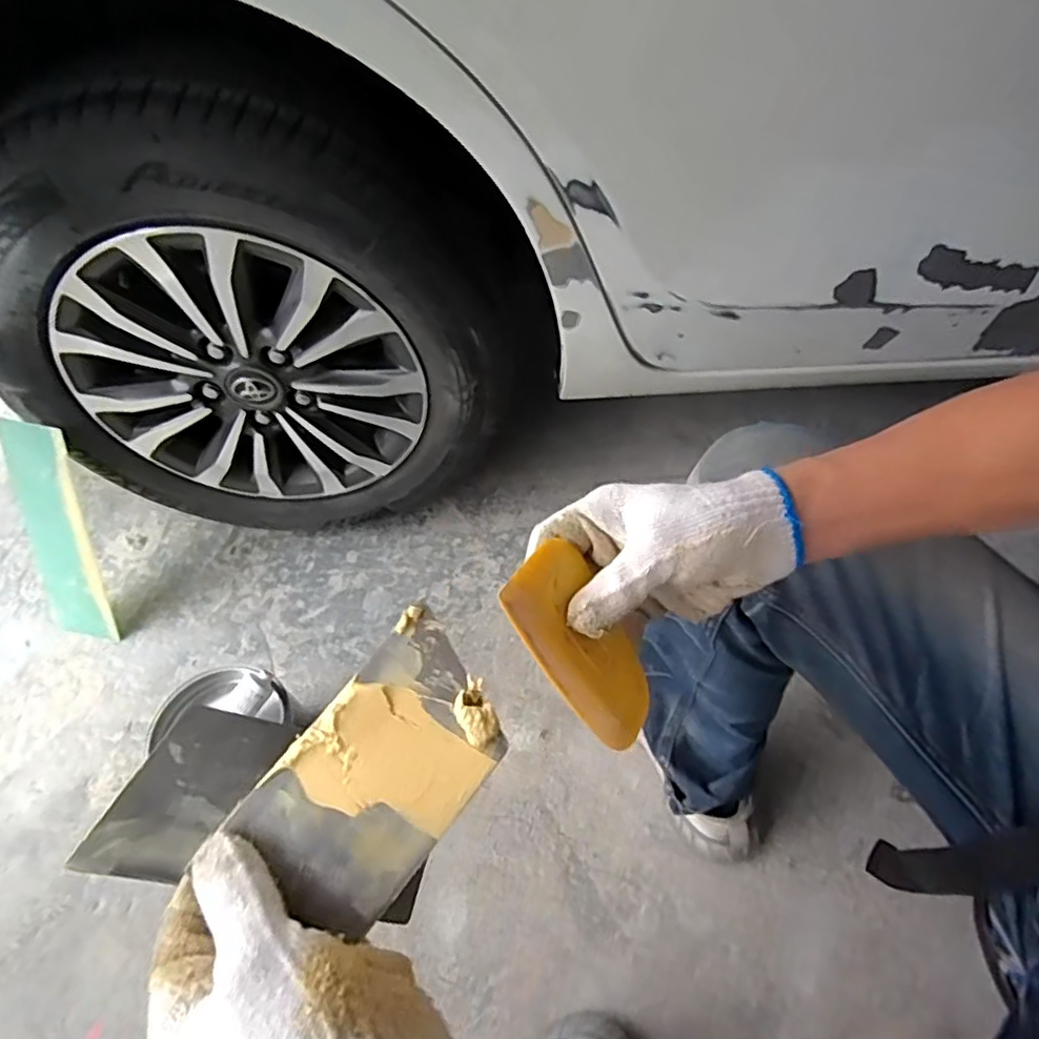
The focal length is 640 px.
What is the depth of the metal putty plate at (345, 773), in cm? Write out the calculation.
Opposite edges: (467, 677), (280, 894)
Physical size ≈ 12.3 cm
Size in pixels = sqrt((467 - 280)^2 + (894 - 677)^2) = 286 px
Distance from the camera = focal length * physical size / size in pixels = 640 * 12.3 / 286 = 27.5 cm
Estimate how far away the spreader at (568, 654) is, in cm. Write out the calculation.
Opposite edges: (526, 558), (640, 733)
Physical size ≈ 10.3 cm
Size in pixels = sqrt((640 - 526)^2 + (733 - 558)^2) = 209 px
Distance from the camera = focal length * physical size / size in pixels = 640 * 10.3 / 209 = 31.5 cm
